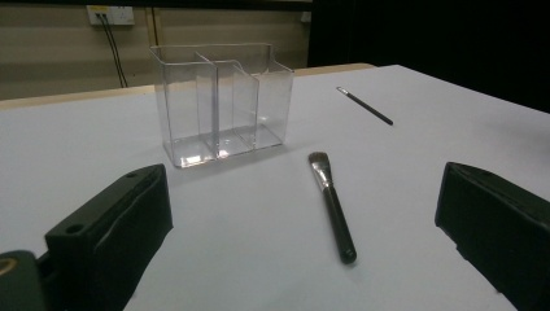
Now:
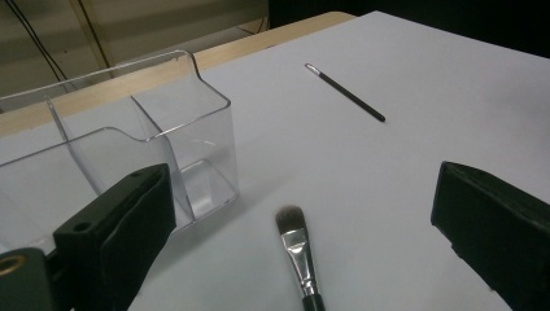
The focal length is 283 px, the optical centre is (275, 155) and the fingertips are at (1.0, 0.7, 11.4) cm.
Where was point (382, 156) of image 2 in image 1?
[387, 141]
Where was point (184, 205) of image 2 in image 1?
[248, 141]
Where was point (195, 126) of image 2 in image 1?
[268, 79]
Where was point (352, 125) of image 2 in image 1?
[367, 123]
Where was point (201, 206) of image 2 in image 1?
[258, 144]
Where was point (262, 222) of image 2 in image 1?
[299, 157]
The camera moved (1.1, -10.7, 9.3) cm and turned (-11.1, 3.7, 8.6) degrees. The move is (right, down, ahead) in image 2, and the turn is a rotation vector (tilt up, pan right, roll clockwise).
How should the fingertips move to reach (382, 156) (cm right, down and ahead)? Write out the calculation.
Same point in image 1: (387, 141)
Lens distortion: small
Corrected for the turn = (387, 141) rotated by (11.1, -3.7, -8.6) degrees = (362, 70)
Parallax in y = 70 - 156 = -86 px
Pixels from centre = 70 - 155 = -85 px
Depth = (focal length * move down - pixels from centre * move ahead) / parallax = (283 * (-10.7) - (-85) * 9.3) / (-86) = (-3028.1 - (-790.5)) / (-86) = -2237.6 / (-86) = 26.0 cm
Right of the camera = (x - centre x) * depth / focal length = (382 - 275) * 26.0 / 283 = 9.8 cm
Down from the camera = (y - centre y) * depth / focal length = (156 - 155) * 26.0 / 283 = 0.1 cm
Offset = (right, down, depth) - fingertips = (9.8, 0.1, 26.0) - (1.0, 0.7, 11.4) = (8.8, -0.6, 14.6) cm
Between the fingers? no
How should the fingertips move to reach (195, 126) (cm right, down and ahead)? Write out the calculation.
Same point in image 1: (268, 79)
Lens distortion: small
Corrected for the turn = (268, 79) rotated by (11.1, -3.7, -8.6) degrees = (232, 19)
Parallax in y = 19 - 126 = -107 px
Pixels from centre = 19 - 155 = -136 px
Depth = (focal length * move down - pixels from centre * move ahead) / parallax = (283 * (-10.7) - (-136) * 9.3) / (-107) = (-3028.1 - (-1264.8)) / (-107) = -1763.3 / (-107) = 16.5 cm
Right of the camera = (x - centre x) * depth / focal length = (195 - 275) * 16.5 / 283 = -4.7 cm
Down from the camera = (y - centre y) * depth / focal length = (126 - 155) * 16.5 / 283 = -1.7 cm
Offset = (right, down, depth) - fingertips = (-4.7, -1.7, 16.5) - (1.0, 0.7, 11.4) = (-5.7, -2.4, 5.1) cm
Between the fingers? no
